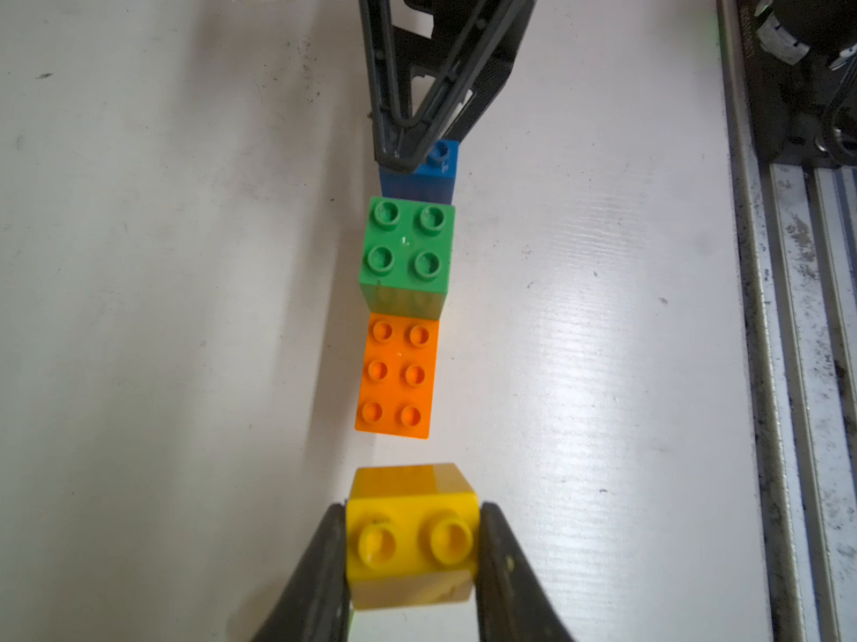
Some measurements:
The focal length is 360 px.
Input: Work out how the tool tip must move in its own frame to touch the orange plate located at <396, 375>. Answer in cm. No need to be exact.
Output: Left 1 centimeter, up 0 centimeters, forward 6 centimeters.
Input: Teleop question: on the wrist feed, do I drive up or down to aim at the green brick located at <406, 244>?
Output: Up.
Input: Tell me the distance from the viewpoint to the small yellow brick located at <411, 537>. Answer in cm. No need to be exact.
Output: 8 centimeters.
